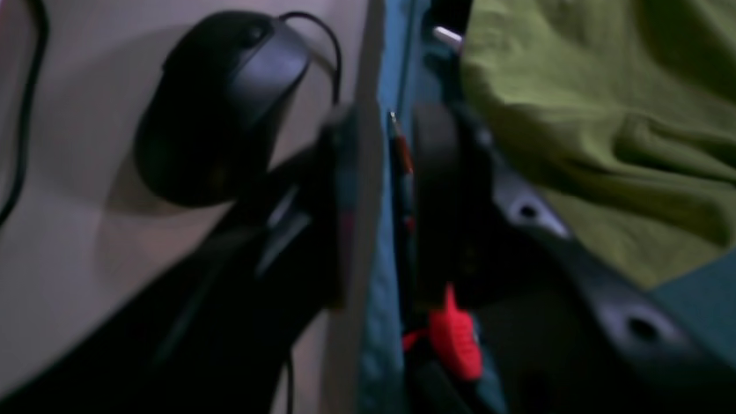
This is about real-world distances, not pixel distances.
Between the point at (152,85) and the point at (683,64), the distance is 12.1 in.
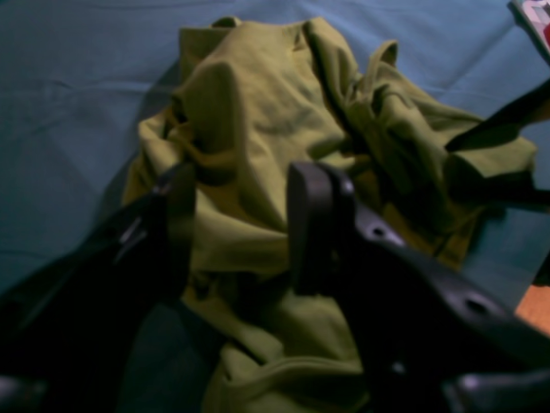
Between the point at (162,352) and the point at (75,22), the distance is 13.0 in.
